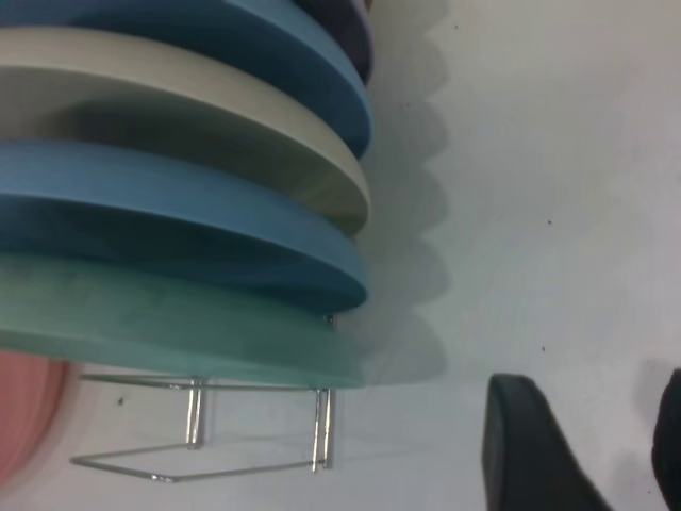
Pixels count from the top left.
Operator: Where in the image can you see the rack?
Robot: column 190, row 425
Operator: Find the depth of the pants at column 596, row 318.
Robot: pants not visible
